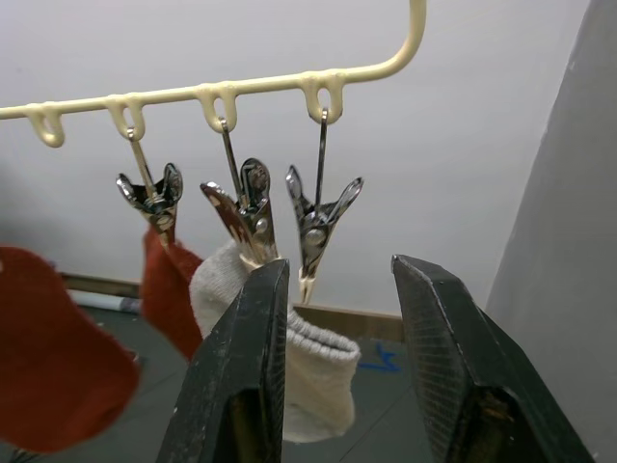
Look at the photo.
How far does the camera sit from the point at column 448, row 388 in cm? 6.7
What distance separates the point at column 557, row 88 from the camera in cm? 72.1
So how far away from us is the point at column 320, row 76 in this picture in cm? 17.7
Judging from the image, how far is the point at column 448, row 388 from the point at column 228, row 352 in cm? 4.0
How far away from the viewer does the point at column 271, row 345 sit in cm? 6.9
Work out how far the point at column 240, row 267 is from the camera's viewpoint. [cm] 19.8
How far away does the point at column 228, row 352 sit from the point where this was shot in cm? 6.6
